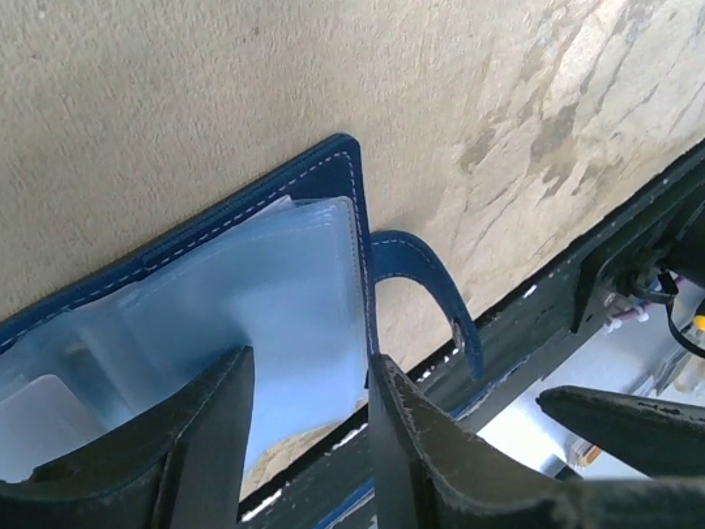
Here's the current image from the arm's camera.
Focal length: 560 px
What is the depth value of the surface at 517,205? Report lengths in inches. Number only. 8.7
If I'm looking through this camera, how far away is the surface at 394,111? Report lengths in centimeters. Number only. 14.4
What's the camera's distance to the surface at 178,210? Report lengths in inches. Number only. 4.6
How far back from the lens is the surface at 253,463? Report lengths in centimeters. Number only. 19.1
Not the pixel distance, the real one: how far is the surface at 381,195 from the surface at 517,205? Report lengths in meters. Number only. 0.084
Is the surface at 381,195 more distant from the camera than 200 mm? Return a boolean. false
